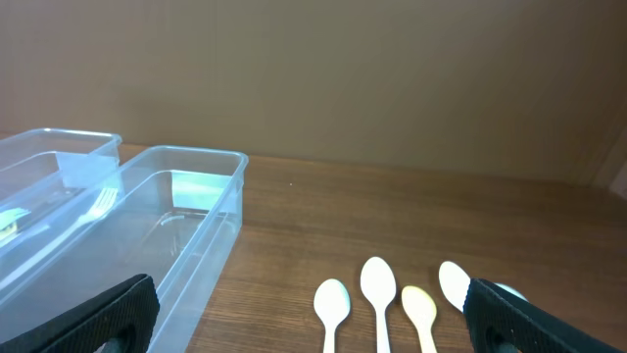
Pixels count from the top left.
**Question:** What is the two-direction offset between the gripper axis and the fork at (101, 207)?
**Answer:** Left: 22.5 cm, down: 10.0 cm

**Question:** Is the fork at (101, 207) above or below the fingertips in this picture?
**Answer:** Above

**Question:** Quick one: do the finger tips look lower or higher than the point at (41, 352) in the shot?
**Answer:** Higher

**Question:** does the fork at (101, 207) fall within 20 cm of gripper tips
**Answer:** Nope

